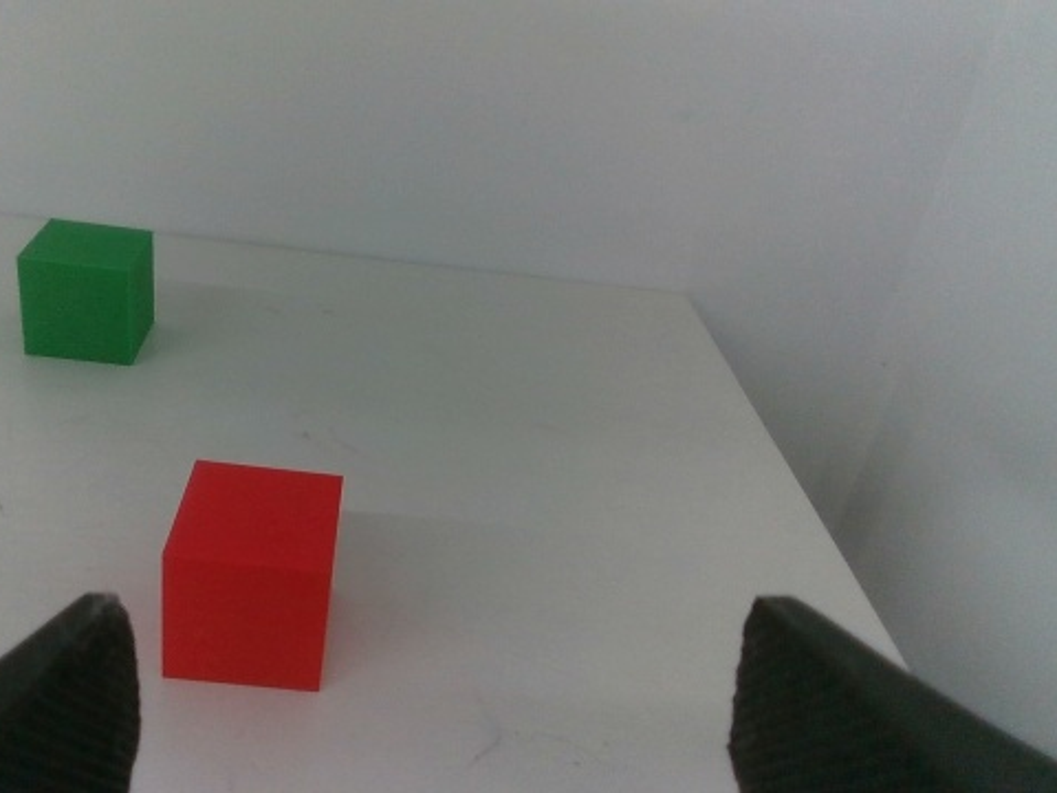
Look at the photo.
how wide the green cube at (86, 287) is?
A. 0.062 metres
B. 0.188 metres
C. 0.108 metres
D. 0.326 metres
A. 0.062 metres

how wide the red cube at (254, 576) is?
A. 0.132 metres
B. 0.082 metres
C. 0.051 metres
C. 0.051 metres

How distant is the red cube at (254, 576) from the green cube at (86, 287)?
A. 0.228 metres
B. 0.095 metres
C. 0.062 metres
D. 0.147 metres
A. 0.228 metres

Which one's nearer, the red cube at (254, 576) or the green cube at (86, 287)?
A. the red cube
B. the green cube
A. the red cube

